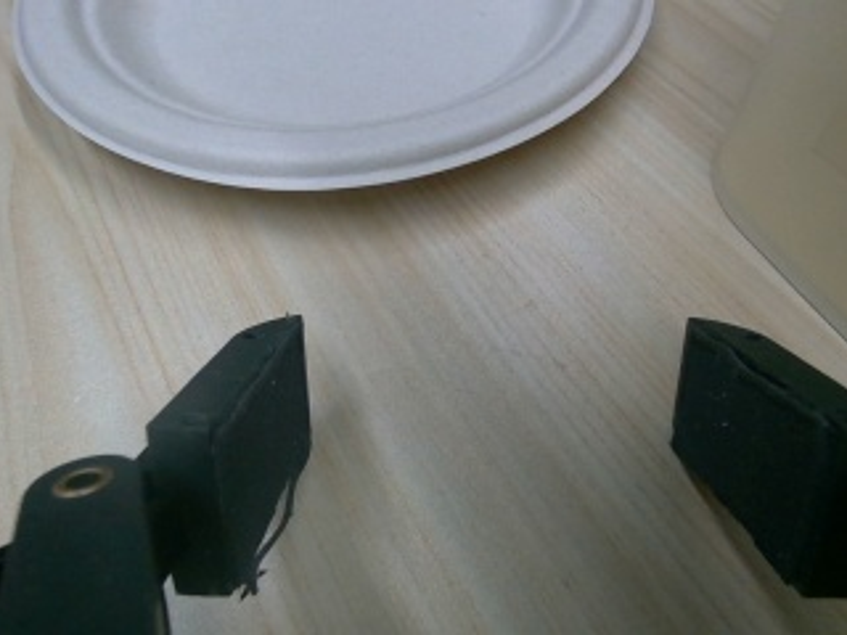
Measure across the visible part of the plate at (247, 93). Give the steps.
Actual size ≈ 13.4 cm
Edges: (41, 95), (594, 95)
Size in the image = 594 - 41 = 553 px
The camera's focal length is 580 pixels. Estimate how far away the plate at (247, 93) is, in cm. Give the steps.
Distance from the camera = focal length · actual size / size in the image = 580 · 13.4 / 553 = 14.1 cm
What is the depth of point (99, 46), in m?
0.155
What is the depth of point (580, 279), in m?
0.124
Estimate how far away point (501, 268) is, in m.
0.125
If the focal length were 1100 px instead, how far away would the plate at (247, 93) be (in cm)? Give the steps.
Distance from the camera = focal length · actual size / size in the image = 1100 · 13.4 / 553 = 26.7 cm
